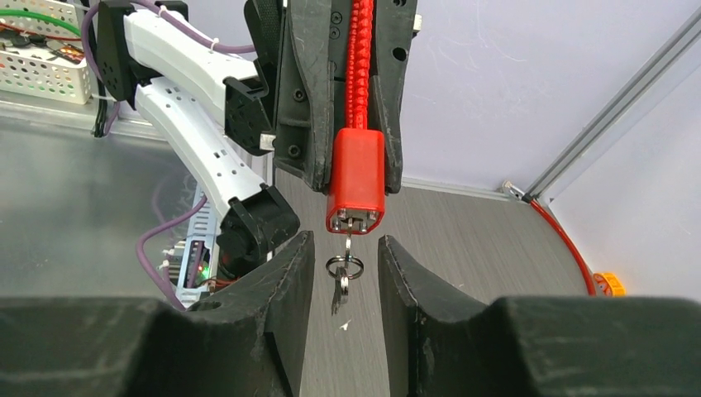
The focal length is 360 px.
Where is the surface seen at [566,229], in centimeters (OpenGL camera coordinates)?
(54.5, -7.6, -90.3)

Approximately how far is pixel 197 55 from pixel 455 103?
0.548 metres

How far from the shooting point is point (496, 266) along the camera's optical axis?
2.333 ft

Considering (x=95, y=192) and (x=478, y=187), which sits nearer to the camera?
(x=95, y=192)

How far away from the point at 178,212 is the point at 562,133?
85.7 cm

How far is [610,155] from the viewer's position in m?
0.822

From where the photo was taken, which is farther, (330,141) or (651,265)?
(651,265)

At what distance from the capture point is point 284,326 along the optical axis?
80 millimetres

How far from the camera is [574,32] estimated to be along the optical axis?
0.669m

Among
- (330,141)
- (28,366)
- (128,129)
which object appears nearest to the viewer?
(28,366)

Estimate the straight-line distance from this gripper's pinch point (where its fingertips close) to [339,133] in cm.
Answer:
4.6

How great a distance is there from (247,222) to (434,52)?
47.6cm

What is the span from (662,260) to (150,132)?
1015mm

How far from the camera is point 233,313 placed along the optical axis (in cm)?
6.6

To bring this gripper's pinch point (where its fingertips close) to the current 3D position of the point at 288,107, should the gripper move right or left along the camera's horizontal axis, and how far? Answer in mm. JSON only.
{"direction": "left", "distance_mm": 30}

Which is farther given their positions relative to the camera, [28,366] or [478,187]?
[478,187]

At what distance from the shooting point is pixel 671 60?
0.715 meters

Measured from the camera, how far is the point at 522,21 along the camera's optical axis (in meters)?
0.640

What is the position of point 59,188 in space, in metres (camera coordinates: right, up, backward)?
(-0.431, 0.017, -0.521)

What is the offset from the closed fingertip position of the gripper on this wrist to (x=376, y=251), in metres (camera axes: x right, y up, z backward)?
(0.046, -0.076, -0.487)

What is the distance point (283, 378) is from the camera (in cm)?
8.0

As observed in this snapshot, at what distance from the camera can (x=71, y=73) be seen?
0.603 meters

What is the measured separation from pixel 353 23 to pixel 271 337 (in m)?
0.156

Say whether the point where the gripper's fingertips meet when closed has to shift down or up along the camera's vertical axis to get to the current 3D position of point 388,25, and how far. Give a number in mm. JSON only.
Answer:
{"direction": "up", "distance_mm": 104}

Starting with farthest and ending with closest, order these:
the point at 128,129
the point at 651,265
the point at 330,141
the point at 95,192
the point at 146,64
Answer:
1. the point at 651,265
2. the point at 128,129
3. the point at 95,192
4. the point at 146,64
5. the point at 330,141

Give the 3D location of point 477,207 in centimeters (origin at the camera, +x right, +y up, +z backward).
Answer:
(29.1, -1.8, -83.1)

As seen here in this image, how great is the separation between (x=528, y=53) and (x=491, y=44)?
0.085 metres
